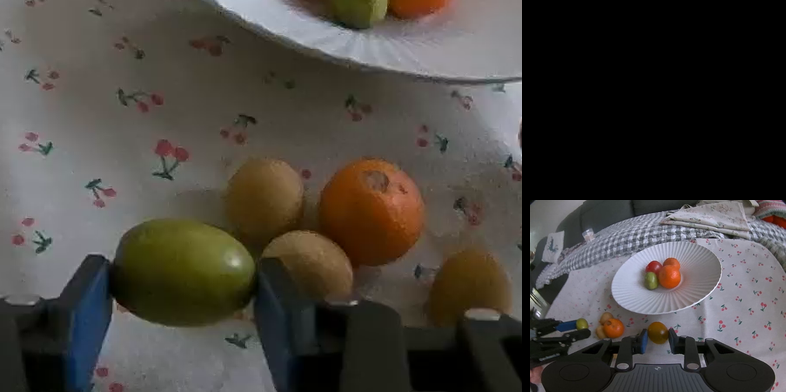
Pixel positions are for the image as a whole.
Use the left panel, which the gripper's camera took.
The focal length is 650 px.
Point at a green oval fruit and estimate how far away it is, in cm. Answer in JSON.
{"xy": [189, 268], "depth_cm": 13.4}
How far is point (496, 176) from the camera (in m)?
0.223
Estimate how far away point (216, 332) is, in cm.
17.9
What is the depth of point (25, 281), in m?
0.188
